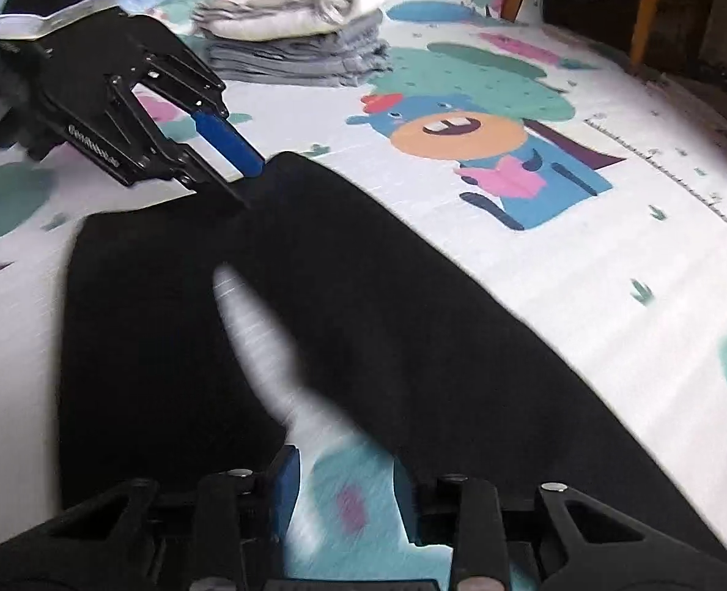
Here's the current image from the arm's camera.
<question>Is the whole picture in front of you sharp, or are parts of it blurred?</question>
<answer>Parts of it are blurred, especially the lower left area around the dark cloth.</answer>
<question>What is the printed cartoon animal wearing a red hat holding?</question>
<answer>The cartoon animal is holding something pink that looks like an open book.</answer>
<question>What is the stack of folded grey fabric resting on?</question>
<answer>The folded grey fabric is resting on the white mat with colourful printed pictures.</answer>
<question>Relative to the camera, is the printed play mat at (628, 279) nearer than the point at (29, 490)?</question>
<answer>no</answer>
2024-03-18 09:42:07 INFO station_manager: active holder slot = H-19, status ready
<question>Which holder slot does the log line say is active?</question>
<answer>Slot H-19</answer>
